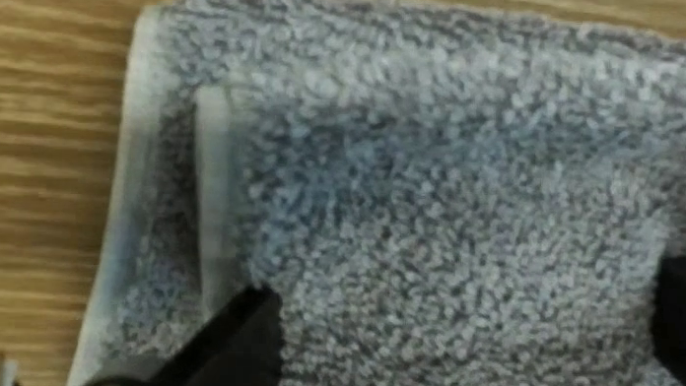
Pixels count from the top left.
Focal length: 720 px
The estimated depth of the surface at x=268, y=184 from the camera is 13.5cm.
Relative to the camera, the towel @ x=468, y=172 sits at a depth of 14.0cm.
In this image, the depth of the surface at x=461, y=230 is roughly 14.4cm.
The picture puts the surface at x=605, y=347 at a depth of 15.7cm.
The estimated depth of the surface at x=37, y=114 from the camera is 13.5cm.
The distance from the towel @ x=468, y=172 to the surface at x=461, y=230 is 1.2cm.
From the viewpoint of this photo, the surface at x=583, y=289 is 15.1cm away.
